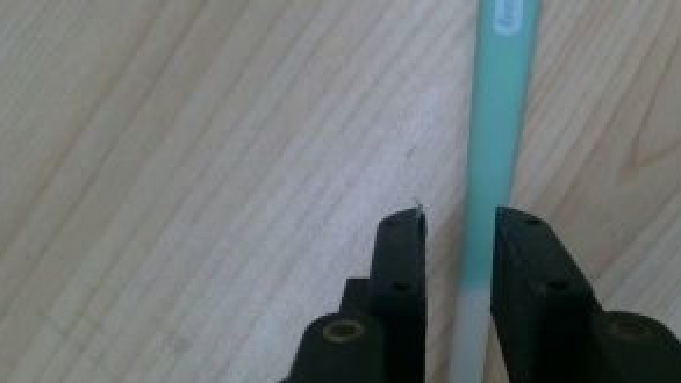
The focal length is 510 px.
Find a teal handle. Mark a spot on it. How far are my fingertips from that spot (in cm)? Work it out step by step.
Where the fingertips would meet: pixel (449, 256), depth ≈ 11.4 cm
Teal handle: pixel (491, 135), depth ≈ 13.1 cm
Forward = object depth - fingertip depth = 13.1 - 11.4 = 1.7 cm
Right of the fingertips ≈ 1.2 cm
Down from the fingertips ≈ -3.0 cm
Distance = √(forward² + right² + down²) = √(1.7² + 1.2² + (-3.0)²) = 3.7 cm
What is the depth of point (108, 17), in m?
0.144
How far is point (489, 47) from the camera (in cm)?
13.1
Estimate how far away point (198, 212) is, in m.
0.143
